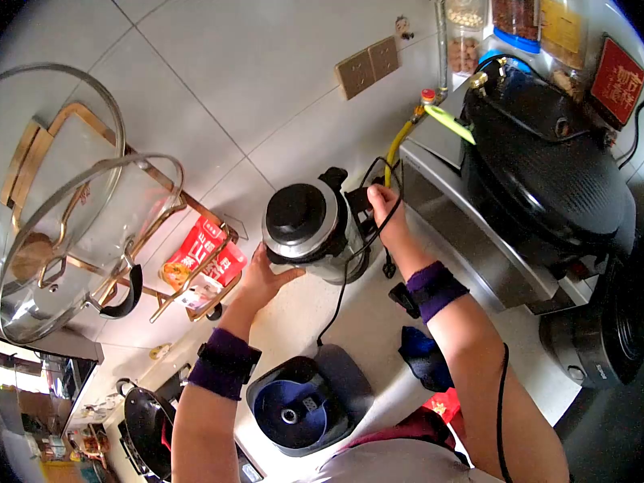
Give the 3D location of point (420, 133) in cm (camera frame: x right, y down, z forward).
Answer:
(18.1, -19.9, 39.9)

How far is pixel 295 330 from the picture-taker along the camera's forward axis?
61.0 centimetres

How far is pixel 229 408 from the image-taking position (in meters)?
0.28

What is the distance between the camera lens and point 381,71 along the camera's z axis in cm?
43.1

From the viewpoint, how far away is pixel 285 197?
0.35m

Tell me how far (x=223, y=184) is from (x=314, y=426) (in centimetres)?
44.8

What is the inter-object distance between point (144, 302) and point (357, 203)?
2.803 feet

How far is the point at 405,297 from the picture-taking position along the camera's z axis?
415mm

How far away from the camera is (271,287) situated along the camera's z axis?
1.312 feet

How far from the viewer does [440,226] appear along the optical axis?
53.4 centimetres

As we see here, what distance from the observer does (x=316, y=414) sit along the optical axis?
32.6 centimetres

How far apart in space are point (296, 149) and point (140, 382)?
1.00m

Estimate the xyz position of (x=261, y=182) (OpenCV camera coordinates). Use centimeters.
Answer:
(-11.8, -11.7, 46.6)

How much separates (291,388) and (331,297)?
28.6 cm

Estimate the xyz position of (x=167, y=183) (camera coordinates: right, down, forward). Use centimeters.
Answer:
(-23.2, -8.9, 31.4)

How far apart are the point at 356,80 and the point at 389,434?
0.76m

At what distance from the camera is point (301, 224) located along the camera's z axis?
351 millimetres

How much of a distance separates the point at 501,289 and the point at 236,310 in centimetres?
53.8
